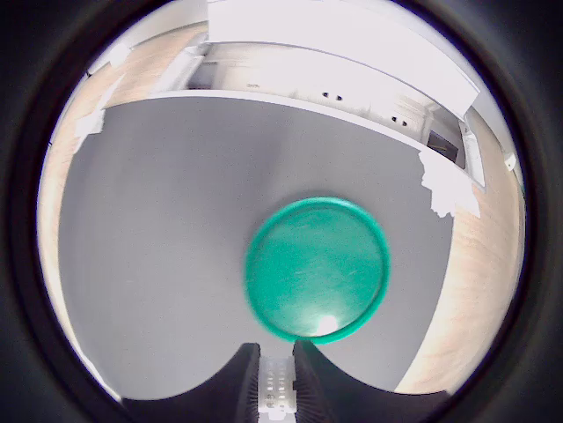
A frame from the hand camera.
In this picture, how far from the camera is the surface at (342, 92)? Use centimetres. 25
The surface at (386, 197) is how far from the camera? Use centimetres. 15
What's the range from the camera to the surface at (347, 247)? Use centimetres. 14
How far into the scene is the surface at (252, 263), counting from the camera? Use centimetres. 14
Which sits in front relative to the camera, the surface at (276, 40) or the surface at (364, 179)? surface at (364, 179)
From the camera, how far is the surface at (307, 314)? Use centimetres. 13
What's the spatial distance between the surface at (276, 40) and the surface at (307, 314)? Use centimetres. 24
